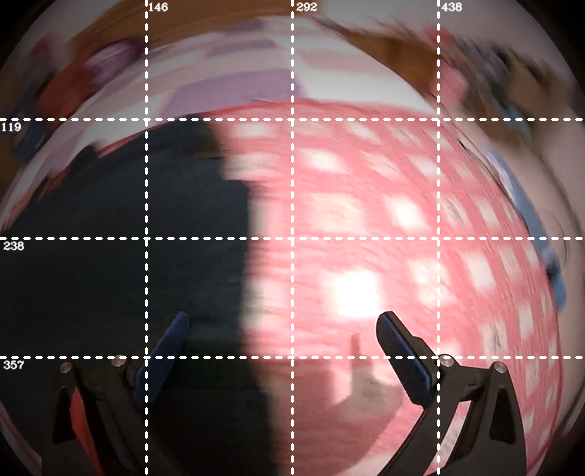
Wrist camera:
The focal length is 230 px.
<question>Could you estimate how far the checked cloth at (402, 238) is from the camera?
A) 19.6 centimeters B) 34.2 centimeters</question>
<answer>A) 19.6 centimeters</answer>
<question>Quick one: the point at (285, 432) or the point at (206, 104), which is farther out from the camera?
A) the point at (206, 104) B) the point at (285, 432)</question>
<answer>A) the point at (206, 104)</answer>
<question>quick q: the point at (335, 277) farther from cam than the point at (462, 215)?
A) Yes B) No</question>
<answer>B) No</answer>
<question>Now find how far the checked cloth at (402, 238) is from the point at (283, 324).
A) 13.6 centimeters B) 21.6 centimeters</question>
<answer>A) 13.6 centimeters</answer>
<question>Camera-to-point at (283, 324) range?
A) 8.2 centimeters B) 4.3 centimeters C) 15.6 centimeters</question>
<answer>C) 15.6 centimeters</answer>
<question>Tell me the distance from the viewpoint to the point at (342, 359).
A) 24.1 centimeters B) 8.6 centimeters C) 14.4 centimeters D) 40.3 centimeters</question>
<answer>C) 14.4 centimeters</answer>
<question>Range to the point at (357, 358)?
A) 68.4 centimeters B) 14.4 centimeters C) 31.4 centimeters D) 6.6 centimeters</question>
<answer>B) 14.4 centimeters</answer>
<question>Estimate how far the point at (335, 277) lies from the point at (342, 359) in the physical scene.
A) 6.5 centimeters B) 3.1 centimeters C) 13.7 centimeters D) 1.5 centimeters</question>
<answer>A) 6.5 centimeters</answer>
